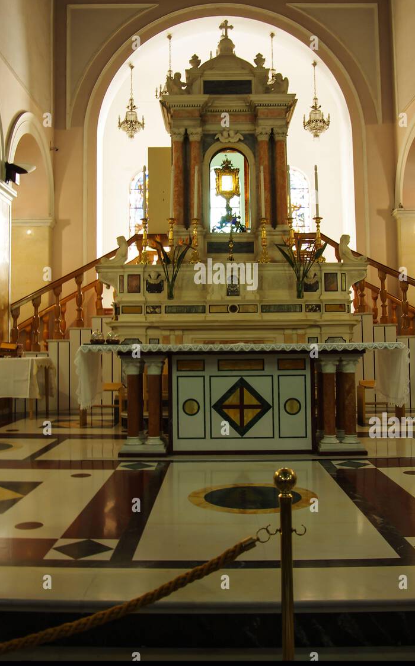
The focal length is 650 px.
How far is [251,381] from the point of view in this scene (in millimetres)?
6058

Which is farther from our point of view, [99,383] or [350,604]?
[99,383]

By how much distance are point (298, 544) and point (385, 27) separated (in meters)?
12.2

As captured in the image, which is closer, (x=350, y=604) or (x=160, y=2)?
(x=350, y=604)

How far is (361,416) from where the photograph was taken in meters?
8.18

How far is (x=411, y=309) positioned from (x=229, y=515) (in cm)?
725

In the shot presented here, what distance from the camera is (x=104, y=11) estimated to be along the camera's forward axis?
12804 mm

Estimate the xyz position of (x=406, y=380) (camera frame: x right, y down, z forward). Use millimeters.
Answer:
(1952, 460, 6355)

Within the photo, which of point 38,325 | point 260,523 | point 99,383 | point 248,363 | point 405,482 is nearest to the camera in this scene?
point 260,523

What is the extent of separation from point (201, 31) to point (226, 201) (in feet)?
22.4

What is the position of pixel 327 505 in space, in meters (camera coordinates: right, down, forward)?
(0.78, 1.12, 4.28)

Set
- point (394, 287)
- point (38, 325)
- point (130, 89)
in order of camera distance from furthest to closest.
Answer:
point (130, 89), point (394, 287), point (38, 325)

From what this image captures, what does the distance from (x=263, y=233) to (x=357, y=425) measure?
265 centimetres

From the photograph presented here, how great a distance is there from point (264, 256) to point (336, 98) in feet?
23.0

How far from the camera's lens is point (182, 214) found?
28.1 ft

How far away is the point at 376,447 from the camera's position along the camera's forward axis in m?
6.49

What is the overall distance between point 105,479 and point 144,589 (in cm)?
237

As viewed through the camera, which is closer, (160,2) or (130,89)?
(160,2)

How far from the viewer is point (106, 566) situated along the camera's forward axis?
321 centimetres

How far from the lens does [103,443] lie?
6944 mm

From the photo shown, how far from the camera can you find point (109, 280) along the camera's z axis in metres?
7.95

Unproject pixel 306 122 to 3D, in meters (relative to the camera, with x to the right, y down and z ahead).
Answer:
(2.18, -4.63, 14.07)

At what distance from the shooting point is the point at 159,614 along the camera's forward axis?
109 inches
